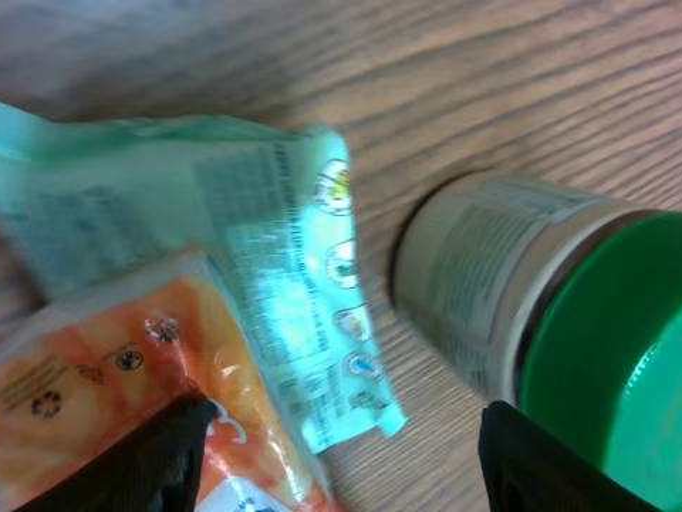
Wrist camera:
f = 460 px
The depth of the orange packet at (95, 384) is 0.094 m.
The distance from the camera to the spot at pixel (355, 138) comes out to 0.138 m.
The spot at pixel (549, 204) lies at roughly 0.119 m from the camera.
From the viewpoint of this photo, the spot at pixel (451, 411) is 0.193 m away.
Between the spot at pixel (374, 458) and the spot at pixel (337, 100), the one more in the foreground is the spot at pixel (337, 100).
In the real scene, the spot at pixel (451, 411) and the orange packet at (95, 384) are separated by 0.143 m, point to point.
